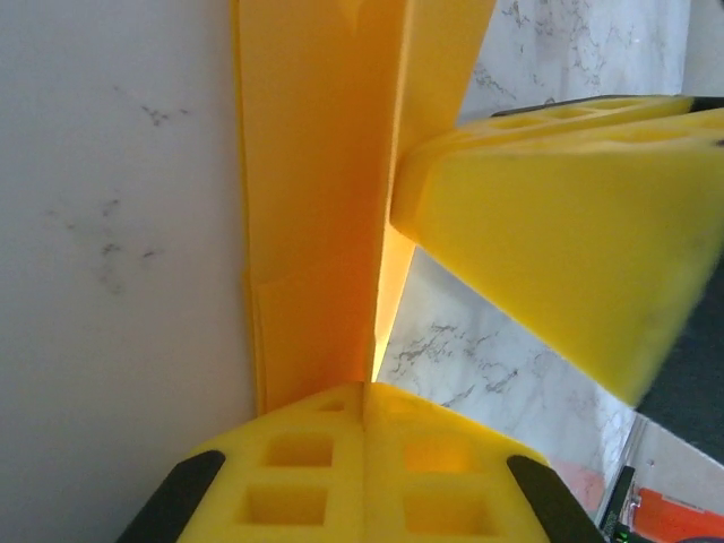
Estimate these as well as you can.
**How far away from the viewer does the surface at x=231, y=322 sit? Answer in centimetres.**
7.3 centimetres

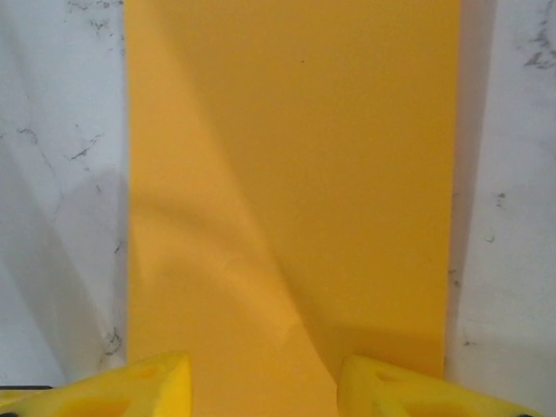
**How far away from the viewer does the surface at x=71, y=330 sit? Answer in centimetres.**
16.3 centimetres

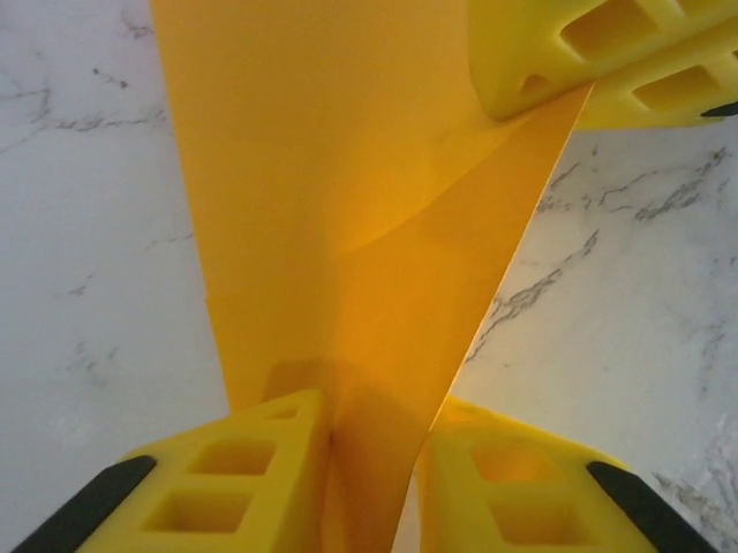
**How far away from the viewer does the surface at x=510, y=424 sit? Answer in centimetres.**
7.5 centimetres

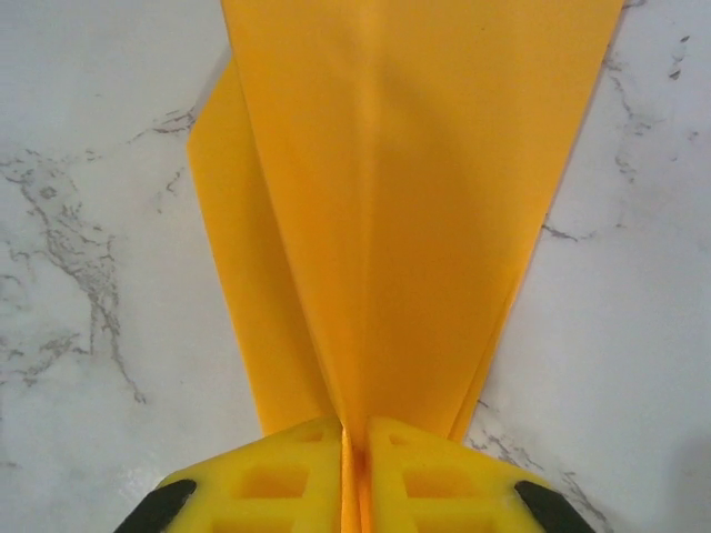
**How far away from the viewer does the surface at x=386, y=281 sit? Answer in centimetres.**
10.0 centimetres

